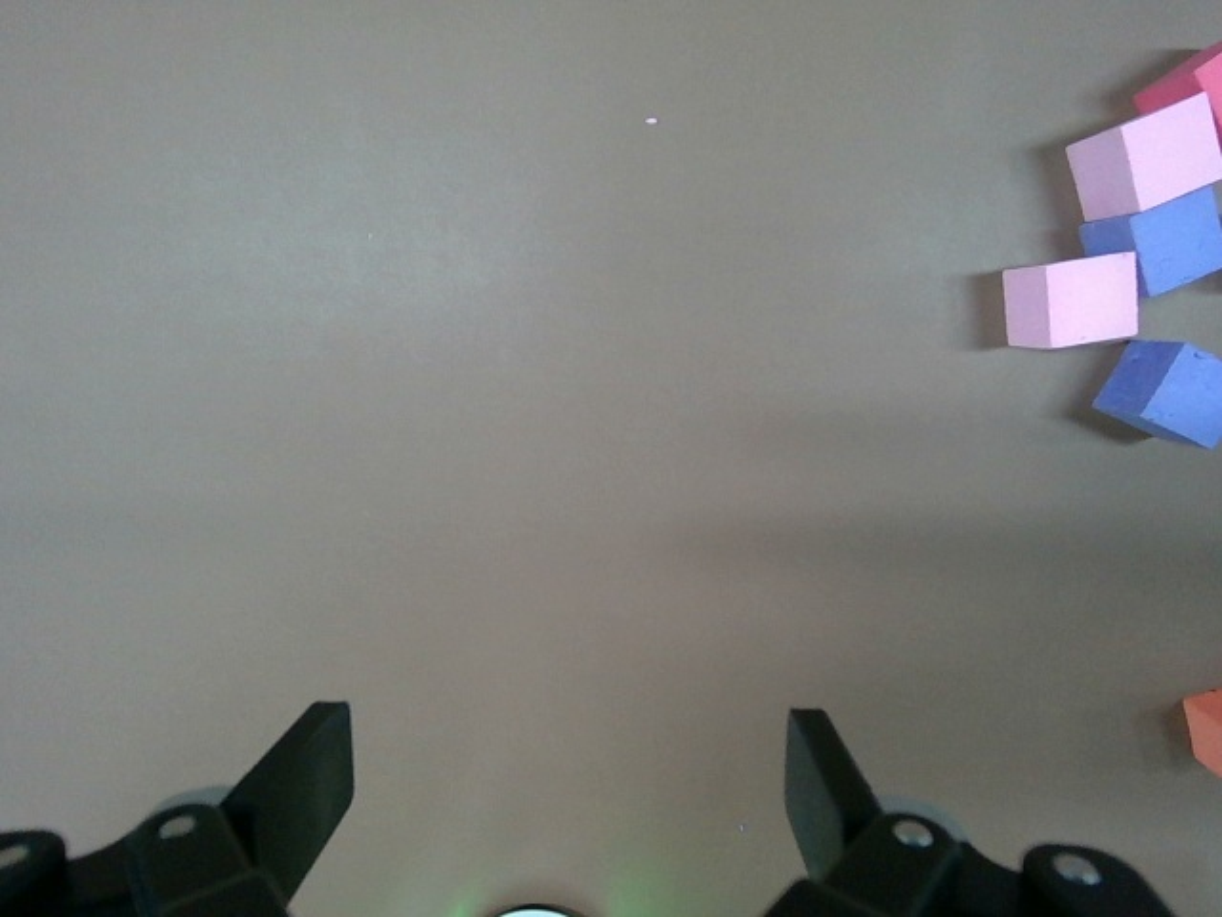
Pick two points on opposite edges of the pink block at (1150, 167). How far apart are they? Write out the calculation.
Real size ≈ 6.1 cm
Opposite edges: (1131, 120), (1164, 202)
Apparent size = √((1164 - 1131)² + (202 - 120)²) = 88 px
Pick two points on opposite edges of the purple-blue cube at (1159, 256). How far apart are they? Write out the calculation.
Real size ≈ 5.9 cm
Opposite edges: (1145, 210), (1169, 289)
Apparent size = √((1169 - 1145)² + (289 - 210)²) = 83 px
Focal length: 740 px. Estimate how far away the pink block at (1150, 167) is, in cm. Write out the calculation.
Distance from the camera = focal length · real size / apparent size = 740 · 6.1 / 88 = 51.3 cm
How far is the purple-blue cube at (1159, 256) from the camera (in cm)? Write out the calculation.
Distance from the camera = focal length · real size / apparent size = 740 · 5.9 / 83 = 52.6 cm
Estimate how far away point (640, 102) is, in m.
0.559
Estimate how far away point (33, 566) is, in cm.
63.3
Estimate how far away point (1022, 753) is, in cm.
66.3
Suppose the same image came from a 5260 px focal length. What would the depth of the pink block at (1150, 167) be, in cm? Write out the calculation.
Distance from the camera = focal length · real size / apparent size = 5260 · 6.1 / 88 = 364.6 cm
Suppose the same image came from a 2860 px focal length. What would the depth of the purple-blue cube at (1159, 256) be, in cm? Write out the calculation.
Distance from the camera = focal length · real size / apparent size = 2860 · 5.9 / 83 = 203.3 cm
